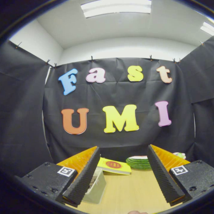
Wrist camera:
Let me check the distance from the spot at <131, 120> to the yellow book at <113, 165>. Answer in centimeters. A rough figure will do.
54
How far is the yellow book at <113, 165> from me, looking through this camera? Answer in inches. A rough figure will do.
25
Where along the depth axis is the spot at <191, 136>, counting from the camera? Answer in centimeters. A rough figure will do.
70
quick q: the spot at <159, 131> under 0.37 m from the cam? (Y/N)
N.
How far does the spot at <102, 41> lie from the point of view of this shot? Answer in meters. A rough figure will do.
1.46
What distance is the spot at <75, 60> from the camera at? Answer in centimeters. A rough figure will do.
142
